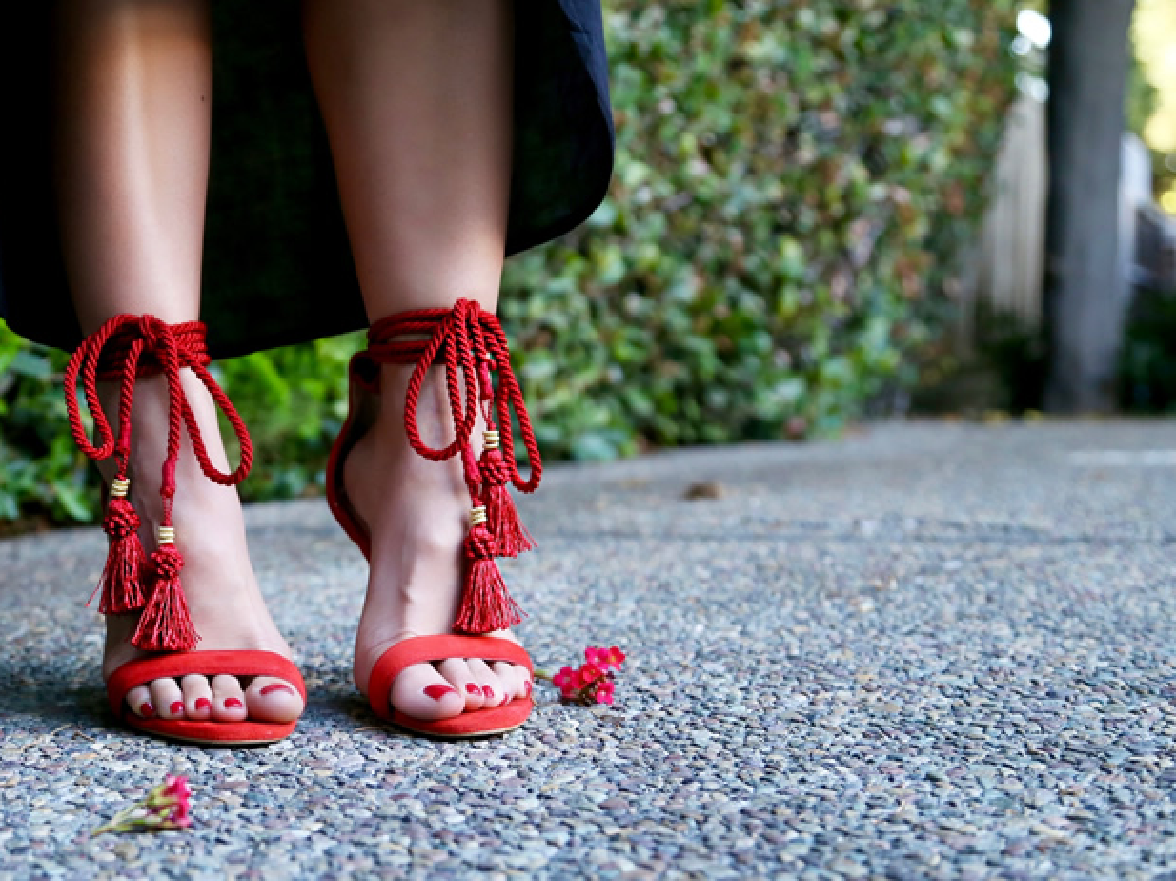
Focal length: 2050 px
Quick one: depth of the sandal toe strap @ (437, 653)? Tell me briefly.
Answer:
The sandal toe strap @ (437, 653) sits 106.7cm from the camera.
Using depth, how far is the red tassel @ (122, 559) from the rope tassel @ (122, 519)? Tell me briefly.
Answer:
Measured in 3D, the distance from the red tassel @ (122, 559) to the rope tassel @ (122, 519) is 2.1cm.
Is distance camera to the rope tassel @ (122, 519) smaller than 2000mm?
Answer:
Yes.
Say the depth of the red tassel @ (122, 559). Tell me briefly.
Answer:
Seen from the camera, the red tassel @ (122, 559) lies at a depth of 106.9cm.
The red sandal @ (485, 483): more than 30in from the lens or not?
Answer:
Yes.
